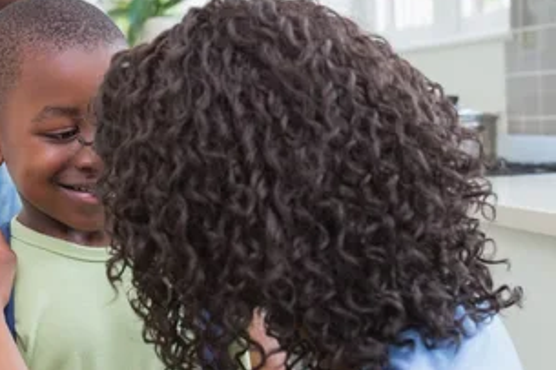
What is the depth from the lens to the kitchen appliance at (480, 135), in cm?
264.3
